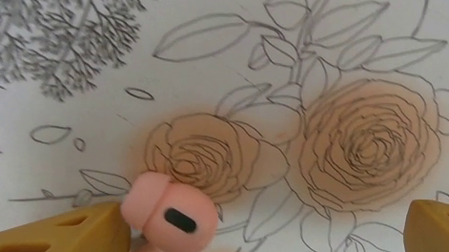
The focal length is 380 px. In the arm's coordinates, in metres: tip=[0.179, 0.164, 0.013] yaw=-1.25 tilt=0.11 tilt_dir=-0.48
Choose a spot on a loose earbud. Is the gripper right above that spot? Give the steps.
Loose earbud: at (170, 217)
Spot straight below the gripper: (265, 209)
Offset right in the picture ~ -0.022 m
Offset up in the picture ~ 0.005 m (measured parallel to the ground, though from here the point appears below the landing spot)
Picture right, in the arm's axes = (cos(yaw), sin(yaw)) = (cos(-1.25), sin(-1.25)) = (0.315, -0.949)
Picture up, in the arm's axes = (-sin(yaw), cos(yaw)) = (0.949, 0.315)
Move = offset right * picture right + offset up * picture up = -0.022 * (0.315, -0.949) + 0.005 * (0.949, 0.315) = (-0.002, 0.022) m
Goal = tip + move = (0.179, 0.164) + (-0.002, 0.022) = (0.177, 0.186) m
Distance to move = sqrt((-0.002)**2 + 0.022**2) = 0.022 m
Lined up (within 0.02 m)? 0.022 >= 0.02, so no
